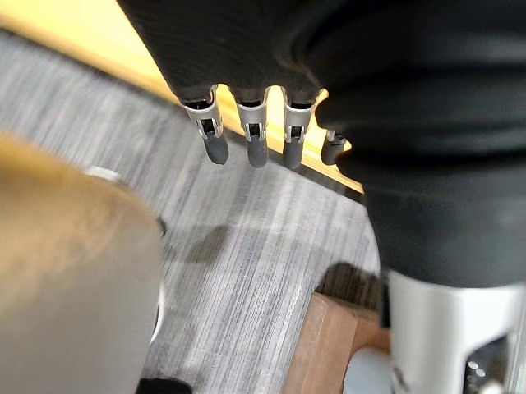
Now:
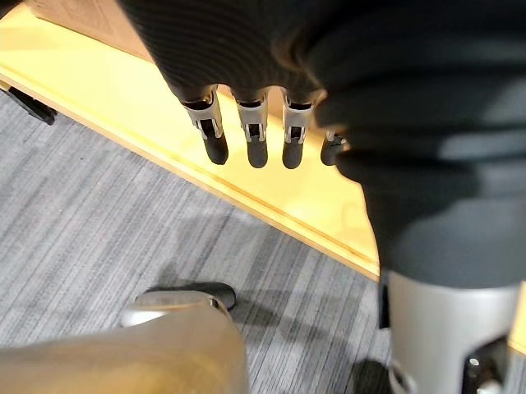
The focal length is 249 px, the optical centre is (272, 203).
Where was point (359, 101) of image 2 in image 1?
on the gripper
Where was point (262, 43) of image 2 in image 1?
on the gripper
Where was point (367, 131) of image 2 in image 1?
on the gripper
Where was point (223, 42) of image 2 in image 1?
on the gripper
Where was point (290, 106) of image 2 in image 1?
on the gripper
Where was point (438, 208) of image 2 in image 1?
on the gripper
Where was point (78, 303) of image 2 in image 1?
hidden
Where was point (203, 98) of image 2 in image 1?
on the gripper
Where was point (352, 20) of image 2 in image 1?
on the gripper
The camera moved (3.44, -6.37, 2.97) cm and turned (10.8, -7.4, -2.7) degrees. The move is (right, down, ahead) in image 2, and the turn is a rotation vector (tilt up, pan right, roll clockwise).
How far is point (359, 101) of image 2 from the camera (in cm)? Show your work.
In image 1: it moves with the camera, so can't triangulate
Depth ≈ 5.3 cm
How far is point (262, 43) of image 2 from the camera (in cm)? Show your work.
In image 1: it moves with the camera, so can't triangulate
Depth ≈ 6.6 cm
